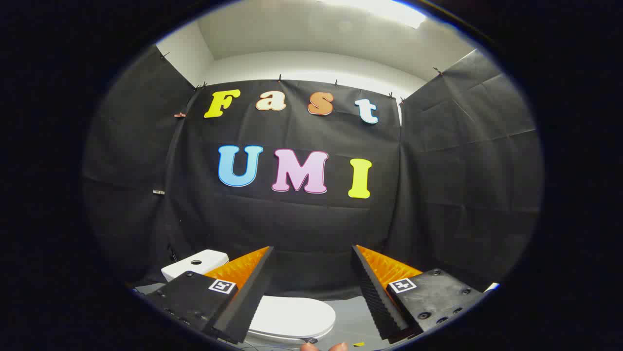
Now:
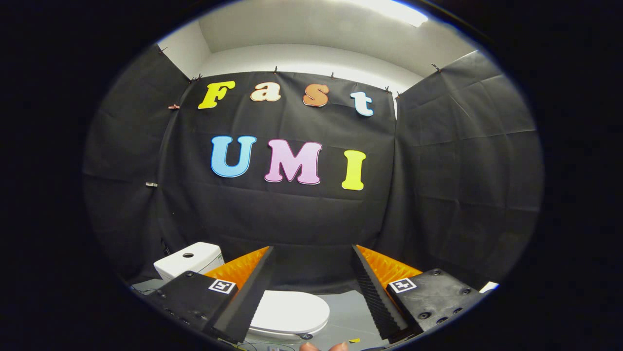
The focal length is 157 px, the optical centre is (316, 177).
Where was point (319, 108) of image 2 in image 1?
[324, 117]
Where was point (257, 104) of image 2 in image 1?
[262, 113]
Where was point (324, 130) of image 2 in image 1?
[329, 139]
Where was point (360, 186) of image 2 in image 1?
[366, 194]
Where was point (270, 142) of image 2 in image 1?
[277, 152]
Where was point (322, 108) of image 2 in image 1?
[328, 117]
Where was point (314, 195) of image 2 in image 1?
[321, 204]
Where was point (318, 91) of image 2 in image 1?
[323, 100]
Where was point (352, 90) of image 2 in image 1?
[356, 98]
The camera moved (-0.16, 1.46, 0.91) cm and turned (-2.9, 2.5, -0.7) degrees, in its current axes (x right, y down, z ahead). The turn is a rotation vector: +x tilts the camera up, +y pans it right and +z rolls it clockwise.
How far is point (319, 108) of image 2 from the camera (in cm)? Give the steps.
Same point in image 1: (324, 117)
Lens distortion: too large to triangulate
Estimated depth ≈ 106.4 cm
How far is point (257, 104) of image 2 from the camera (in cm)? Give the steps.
Same point in image 1: (262, 113)
Lens distortion: too large to triangulate
Estimated depth ≈ 99.8 cm
